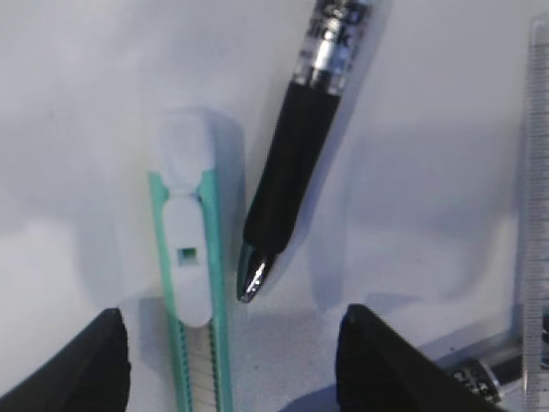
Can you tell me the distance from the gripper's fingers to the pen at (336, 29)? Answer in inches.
3 in away.
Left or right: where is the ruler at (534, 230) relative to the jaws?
For the ruler at (534, 230), it's right.
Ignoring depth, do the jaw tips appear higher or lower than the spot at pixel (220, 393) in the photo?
The jaw tips are higher in the photo.
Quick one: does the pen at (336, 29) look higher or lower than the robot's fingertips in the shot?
The pen at (336, 29) is higher in the shot.
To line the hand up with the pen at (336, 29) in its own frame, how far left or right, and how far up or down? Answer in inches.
The gripper should go 1 in to the right and 3 in up.
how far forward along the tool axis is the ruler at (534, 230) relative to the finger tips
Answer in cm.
Approximately 1 cm.
